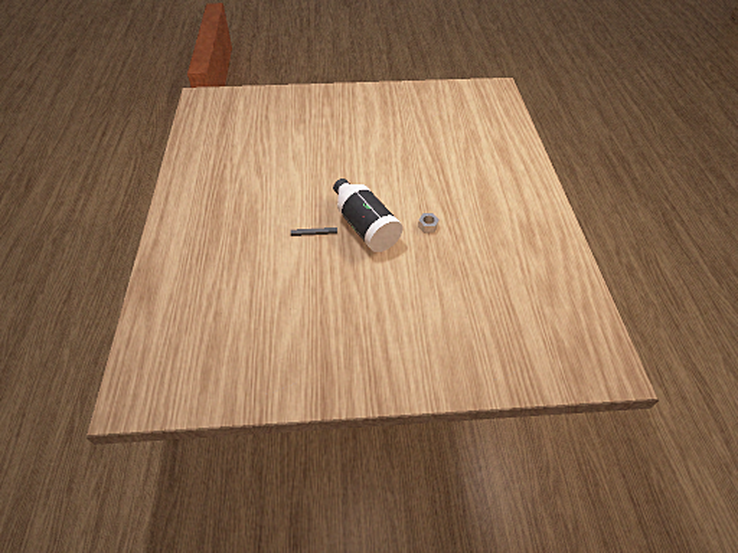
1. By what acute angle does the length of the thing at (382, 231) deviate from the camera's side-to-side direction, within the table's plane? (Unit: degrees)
58
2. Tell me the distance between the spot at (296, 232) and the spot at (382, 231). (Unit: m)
0.16
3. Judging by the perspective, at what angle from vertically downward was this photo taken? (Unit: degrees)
39
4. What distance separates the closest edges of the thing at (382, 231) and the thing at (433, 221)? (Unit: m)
0.05
